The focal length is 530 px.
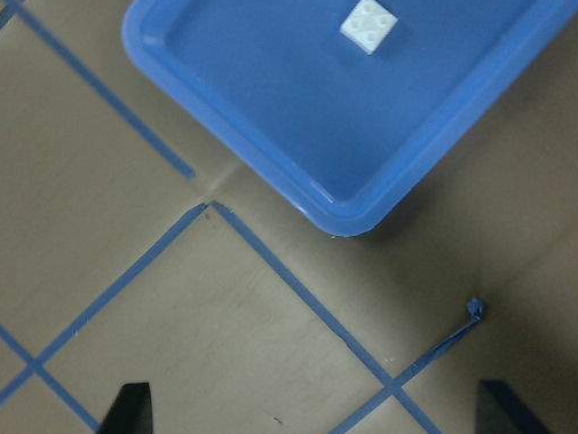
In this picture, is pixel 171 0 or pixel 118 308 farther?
pixel 118 308

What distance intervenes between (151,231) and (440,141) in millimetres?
265

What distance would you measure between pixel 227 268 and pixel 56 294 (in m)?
0.168

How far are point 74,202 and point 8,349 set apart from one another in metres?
0.162

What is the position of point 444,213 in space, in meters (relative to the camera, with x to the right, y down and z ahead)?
(0.135, -0.003, 0.464)

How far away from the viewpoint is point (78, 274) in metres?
0.500

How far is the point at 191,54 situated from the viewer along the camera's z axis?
1.448 ft

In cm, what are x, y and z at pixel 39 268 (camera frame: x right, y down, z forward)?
(-23.8, 4.9, 50.1)

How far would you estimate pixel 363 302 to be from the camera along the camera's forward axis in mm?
485

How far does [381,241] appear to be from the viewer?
1.557ft

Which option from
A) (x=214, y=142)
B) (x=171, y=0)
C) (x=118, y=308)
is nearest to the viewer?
(x=171, y=0)

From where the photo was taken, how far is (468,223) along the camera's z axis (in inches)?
18.31

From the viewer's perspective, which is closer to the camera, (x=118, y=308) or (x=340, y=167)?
(x=340, y=167)

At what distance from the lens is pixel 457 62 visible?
0.433 meters

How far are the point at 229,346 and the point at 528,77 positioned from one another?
0.352 meters

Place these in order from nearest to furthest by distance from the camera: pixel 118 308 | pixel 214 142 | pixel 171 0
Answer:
pixel 171 0, pixel 214 142, pixel 118 308

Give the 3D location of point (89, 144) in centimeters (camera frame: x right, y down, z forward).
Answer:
(-18.3, -6.6, 48.0)

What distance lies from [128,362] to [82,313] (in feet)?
0.211

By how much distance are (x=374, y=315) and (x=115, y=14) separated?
35.7cm

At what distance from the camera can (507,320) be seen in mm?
477

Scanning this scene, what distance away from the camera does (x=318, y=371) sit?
499 mm

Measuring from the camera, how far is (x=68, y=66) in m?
0.469

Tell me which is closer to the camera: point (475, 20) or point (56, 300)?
point (475, 20)
